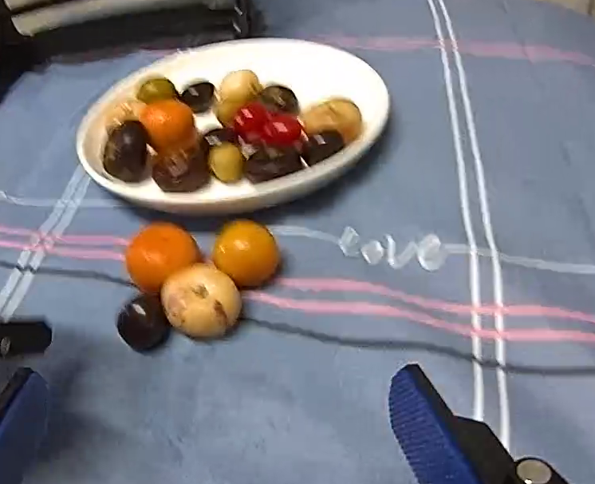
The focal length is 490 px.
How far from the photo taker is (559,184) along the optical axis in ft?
1.036

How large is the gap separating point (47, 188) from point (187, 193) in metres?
0.142

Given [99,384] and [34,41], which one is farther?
[34,41]

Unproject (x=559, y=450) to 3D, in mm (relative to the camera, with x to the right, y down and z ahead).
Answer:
(127, 96, 193)

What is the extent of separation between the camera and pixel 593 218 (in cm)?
28.9

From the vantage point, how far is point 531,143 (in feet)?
1.146

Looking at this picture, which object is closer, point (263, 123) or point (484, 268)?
point (484, 268)

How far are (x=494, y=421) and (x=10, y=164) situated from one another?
45.6 cm

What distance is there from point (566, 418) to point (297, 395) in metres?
0.138

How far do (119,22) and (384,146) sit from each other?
0.380 m

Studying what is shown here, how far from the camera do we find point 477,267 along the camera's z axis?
277 mm

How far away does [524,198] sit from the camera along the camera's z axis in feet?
1.018

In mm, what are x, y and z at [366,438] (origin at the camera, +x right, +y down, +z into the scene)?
(35, 91, 216)

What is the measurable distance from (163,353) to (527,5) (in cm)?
60.7

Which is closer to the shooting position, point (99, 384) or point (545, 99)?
point (99, 384)

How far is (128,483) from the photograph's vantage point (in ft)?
0.672

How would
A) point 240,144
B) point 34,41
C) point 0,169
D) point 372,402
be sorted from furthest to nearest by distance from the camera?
point 34,41
point 0,169
point 240,144
point 372,402

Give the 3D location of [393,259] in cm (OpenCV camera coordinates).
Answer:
(5.9, 1.0, 29.5)

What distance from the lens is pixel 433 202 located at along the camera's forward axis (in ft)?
1.051

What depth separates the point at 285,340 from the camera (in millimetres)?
262

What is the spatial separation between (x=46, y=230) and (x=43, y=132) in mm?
162

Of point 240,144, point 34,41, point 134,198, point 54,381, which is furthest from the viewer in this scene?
point 34,41

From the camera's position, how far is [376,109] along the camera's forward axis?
36.8 cm
